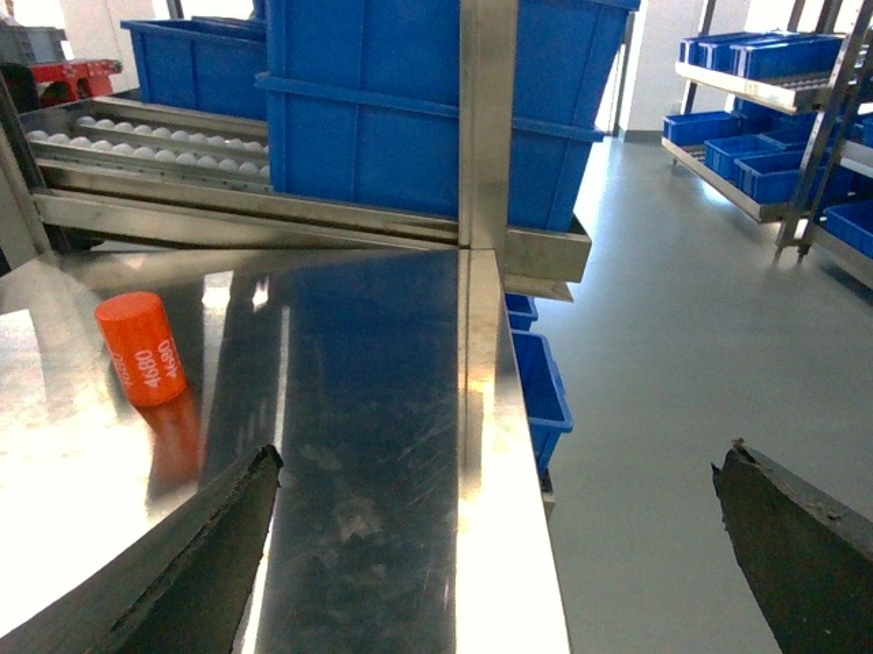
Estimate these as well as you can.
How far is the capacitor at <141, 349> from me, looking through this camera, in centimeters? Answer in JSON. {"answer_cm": 42.1}
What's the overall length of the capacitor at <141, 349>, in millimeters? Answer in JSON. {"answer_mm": 93}
